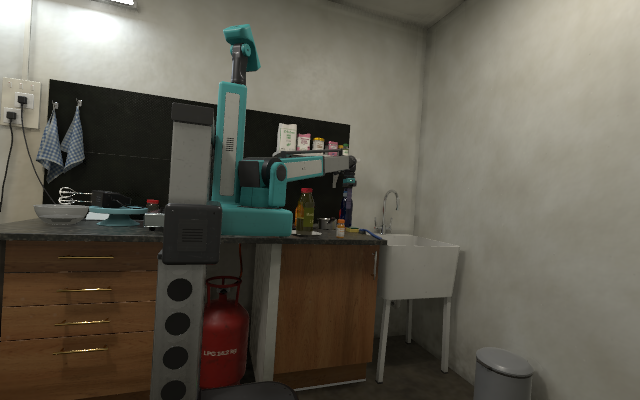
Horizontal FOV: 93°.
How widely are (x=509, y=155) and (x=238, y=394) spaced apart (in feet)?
6.148

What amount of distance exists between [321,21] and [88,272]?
216.2 centimetres

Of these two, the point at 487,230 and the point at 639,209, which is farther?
the point at 487,230

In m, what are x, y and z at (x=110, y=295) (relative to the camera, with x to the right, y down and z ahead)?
(-0.955, 0.435, 1.389)

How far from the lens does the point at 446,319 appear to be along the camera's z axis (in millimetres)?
2026

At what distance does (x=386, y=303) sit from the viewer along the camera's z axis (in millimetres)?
1874

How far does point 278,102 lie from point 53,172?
56.18 inches

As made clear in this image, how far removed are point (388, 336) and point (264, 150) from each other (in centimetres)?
181.7

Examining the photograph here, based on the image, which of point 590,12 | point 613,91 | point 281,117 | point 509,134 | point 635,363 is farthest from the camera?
point 281,117

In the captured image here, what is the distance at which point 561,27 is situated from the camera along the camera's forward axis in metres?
1.545

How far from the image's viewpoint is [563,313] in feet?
4.784

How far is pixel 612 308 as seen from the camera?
4.207 ft

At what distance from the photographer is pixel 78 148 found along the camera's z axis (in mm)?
1764

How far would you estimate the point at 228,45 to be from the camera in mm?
2070

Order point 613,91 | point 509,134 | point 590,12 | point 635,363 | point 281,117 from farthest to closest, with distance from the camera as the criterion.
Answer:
point 281,117 > point 509,134 > point 590,12 > point 613,91 > point 635,363

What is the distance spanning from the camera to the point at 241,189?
109.6 centimetres

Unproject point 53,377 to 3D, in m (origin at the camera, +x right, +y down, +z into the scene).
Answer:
(-1.162, 0.774, 1.329)

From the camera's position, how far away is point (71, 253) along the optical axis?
4.385 feet

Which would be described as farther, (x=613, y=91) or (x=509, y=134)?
(x=509, y=134)

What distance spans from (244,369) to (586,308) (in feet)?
5.725

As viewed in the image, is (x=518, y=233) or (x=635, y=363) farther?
(x=518, y=233)

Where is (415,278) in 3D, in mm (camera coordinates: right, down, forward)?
(599, 492, 1910)

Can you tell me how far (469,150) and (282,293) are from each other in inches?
60.49
